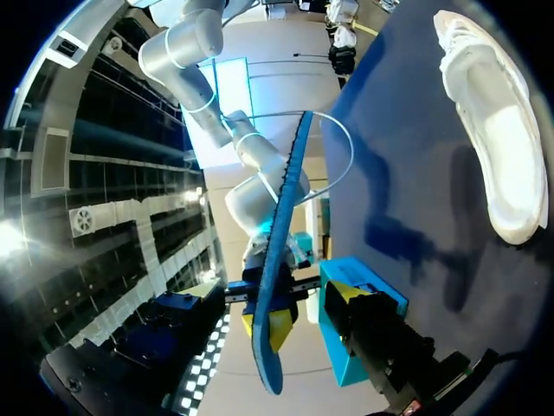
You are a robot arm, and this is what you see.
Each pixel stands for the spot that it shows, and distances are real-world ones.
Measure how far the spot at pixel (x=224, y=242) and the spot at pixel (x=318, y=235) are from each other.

The direct distance between the spot at pixel (x=224, y=242) and the spot at pixel (x=318, y=235) works out to 4.3 ft.

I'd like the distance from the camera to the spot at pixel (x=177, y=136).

The scene depth at the spot at pixel (x=177, y=136) is 16.9 ft.

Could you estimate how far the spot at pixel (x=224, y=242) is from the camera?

From the viewpoint of this photo, the spot at pixel (x=224, y=242) is 8.1 ft away.

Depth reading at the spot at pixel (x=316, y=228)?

Relative to the camera, the spot at pixel (x=316, y=228) sits at a depth of 5.9 ft.

